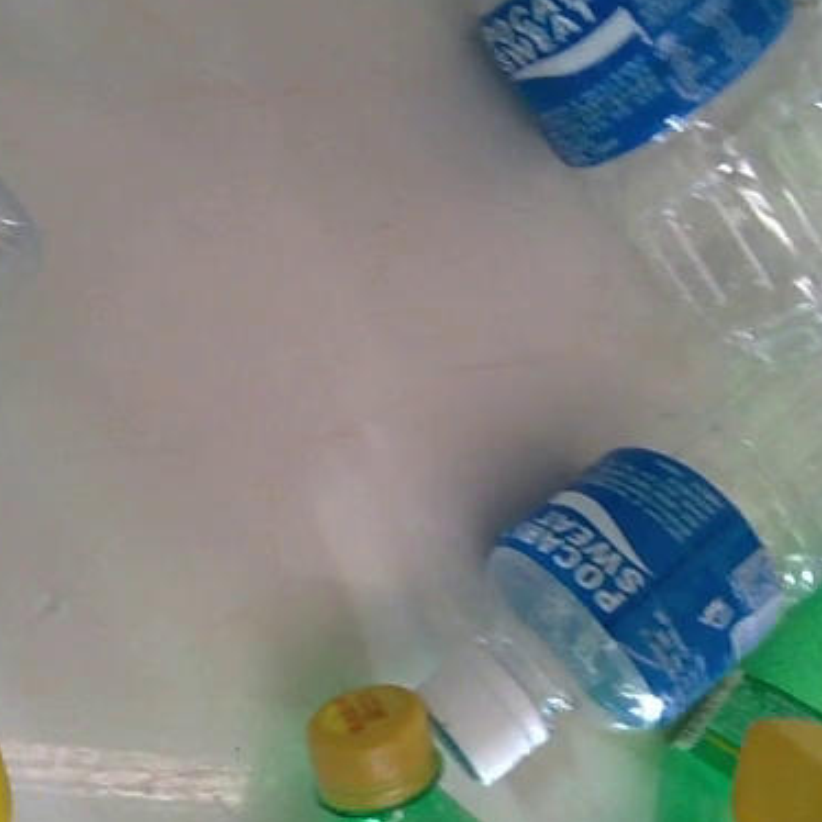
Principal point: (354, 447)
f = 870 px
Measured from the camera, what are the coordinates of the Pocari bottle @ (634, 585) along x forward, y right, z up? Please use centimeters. (20.2, 6.5, -3.2)
